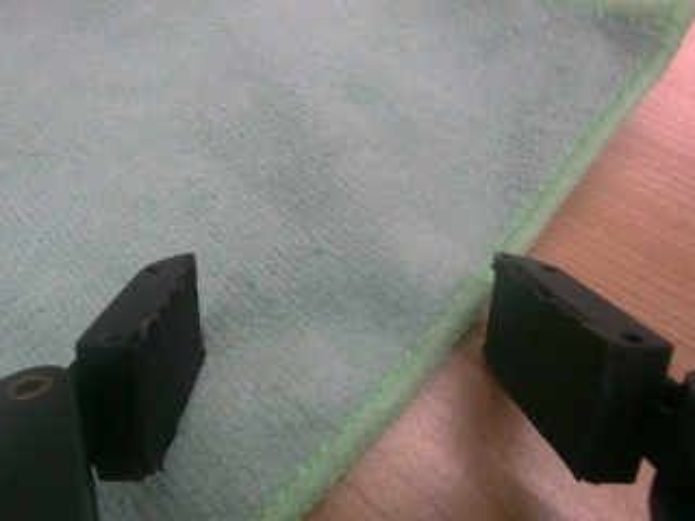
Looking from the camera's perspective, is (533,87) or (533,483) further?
(533,87)

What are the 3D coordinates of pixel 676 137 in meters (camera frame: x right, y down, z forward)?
(0.094, -0.035, 0.145)

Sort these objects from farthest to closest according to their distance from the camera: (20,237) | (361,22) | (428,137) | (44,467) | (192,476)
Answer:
(361,22), (428,137), (20,237), (192,476), (44,467)

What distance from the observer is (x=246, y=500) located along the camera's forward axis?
7.9 cm

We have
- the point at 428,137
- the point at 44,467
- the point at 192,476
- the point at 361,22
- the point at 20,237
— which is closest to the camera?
the point at 44,467

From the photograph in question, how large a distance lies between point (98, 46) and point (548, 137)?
0.144 m

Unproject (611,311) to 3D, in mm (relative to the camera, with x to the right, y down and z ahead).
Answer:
(39, 8, 73)

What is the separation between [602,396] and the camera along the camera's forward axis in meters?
0.067

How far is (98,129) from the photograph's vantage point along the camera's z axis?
12.9 cm

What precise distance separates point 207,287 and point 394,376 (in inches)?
1.67

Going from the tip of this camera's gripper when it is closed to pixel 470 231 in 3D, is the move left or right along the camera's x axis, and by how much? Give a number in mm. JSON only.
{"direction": "right", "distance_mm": 29}

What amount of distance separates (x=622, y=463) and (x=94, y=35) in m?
0.184

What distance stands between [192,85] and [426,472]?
12.4cm

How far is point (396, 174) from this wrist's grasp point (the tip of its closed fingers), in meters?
0.031

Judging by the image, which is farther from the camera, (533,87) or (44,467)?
(533,87)

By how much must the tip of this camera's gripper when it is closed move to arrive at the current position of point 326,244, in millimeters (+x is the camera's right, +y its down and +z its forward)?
(-3, -10, -11)

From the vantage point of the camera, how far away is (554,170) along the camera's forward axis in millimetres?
121

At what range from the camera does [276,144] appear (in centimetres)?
12.4

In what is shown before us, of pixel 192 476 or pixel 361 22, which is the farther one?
pixel 361 22

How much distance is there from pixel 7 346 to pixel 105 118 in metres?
0.073

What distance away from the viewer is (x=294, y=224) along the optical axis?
0.106m

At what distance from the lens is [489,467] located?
99mm

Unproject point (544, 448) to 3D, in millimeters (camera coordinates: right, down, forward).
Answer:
(40, 39, 102)

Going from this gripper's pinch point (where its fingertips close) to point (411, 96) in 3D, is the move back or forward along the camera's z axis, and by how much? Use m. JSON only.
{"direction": "forward", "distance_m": 0.026}

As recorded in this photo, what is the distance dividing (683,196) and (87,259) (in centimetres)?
15.3

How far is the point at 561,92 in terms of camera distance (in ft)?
0.459

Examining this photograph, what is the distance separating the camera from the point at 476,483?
0.320 feet
